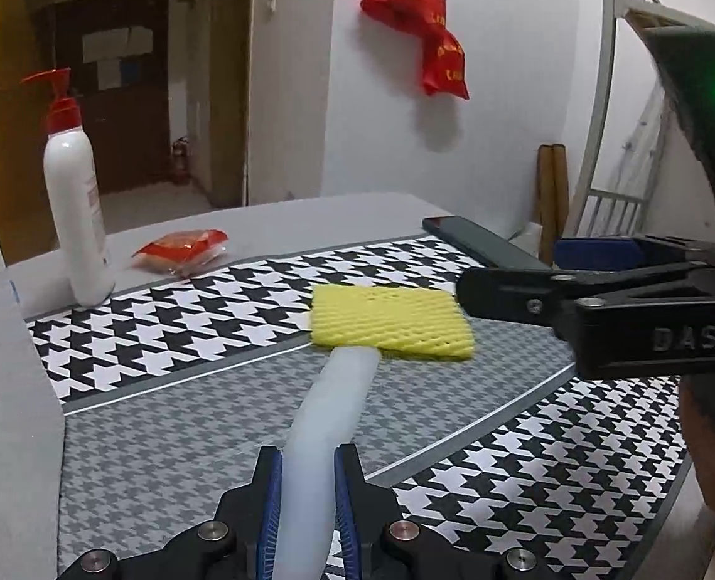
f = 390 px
- How far into the scene is the pale foam strip at [325, 441], counting from the camera?
- 123 millimetres
- Which has the larger depth value, the spot at pixel [559, 316] or the spot at pixel [624, 219]?
- the spot at pixel [624, 219]
- Give me the range from the camera to the spot at pixel [83, 116].
- 2571 millimetres
- In three-dimensional space, how far apart are the spot at pixel [495, 360] and the pale foam strip at [325, 441]?
- 180 millimetres
- For this image, determine the depth of the spot at pixel [167, 39].
- 2672 millimetres
- Is the gap between the camera and the spot at pixel [495, 360] smaller than 200 millimetres?
- no
- For the log: distance between the spot at pixel [624, 219] and the spot at pixel [559, 316]?
- 1964 millimetres
- Where along the depth axis is the spot at pixel [126, 58], counting from the camera?
- 2549 millimetres
